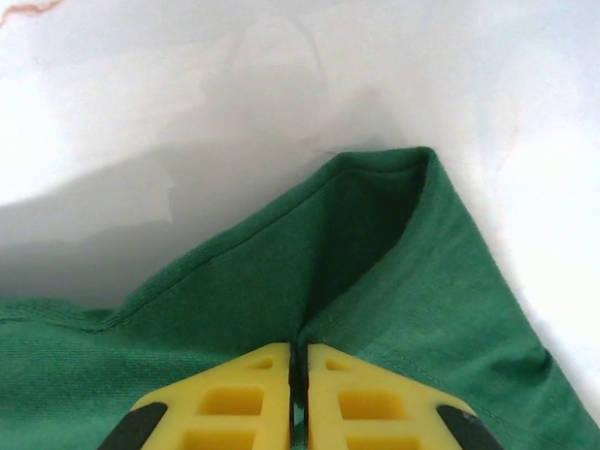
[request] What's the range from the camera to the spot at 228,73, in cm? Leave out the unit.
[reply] 9.2
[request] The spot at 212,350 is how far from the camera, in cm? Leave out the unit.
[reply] 10.6
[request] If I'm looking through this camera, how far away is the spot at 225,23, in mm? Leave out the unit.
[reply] 89
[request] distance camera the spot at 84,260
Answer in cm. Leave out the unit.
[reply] 10.2
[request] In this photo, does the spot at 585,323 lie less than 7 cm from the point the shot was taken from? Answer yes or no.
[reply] No.
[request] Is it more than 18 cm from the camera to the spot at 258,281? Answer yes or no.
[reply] No.
